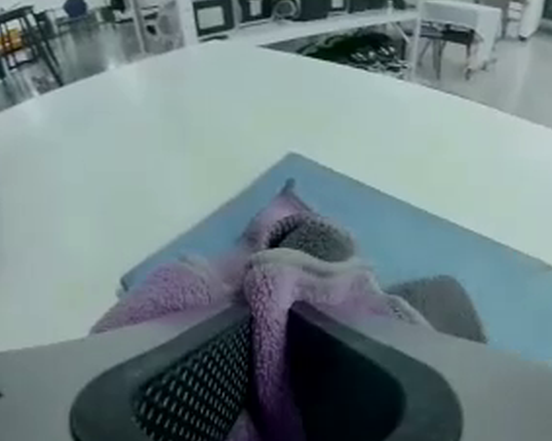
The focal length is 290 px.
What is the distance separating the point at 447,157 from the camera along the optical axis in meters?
0.225

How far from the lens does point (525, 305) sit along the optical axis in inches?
5.03

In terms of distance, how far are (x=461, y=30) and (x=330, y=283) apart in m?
3.189

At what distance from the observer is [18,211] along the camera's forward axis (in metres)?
0.217

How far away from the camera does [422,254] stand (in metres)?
0.157

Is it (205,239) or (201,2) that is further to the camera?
(201,2)

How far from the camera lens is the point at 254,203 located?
7.57 inches

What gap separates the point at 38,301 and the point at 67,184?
0.126m

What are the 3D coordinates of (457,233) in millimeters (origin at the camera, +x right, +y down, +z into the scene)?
(108, 11, 163)

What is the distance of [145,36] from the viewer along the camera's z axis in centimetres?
124.3

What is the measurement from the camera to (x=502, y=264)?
14.5cm

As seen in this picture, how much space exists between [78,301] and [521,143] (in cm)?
37.7

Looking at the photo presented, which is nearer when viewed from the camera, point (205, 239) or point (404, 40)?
point (205, 239)

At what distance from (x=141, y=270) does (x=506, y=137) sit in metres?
0.325

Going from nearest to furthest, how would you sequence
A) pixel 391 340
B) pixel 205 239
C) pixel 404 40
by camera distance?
1. pixel 391 340
2. pixel 205 239
3. pixel 404 40

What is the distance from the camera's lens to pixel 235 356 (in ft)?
0.316

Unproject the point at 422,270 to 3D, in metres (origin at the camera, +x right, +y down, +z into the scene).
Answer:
(0.078, 0.029, 0.152)

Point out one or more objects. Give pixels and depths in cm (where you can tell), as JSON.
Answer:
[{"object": "cloth", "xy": [235, 289]}, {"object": "notebook", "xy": [486, 262], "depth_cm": 14.8}]
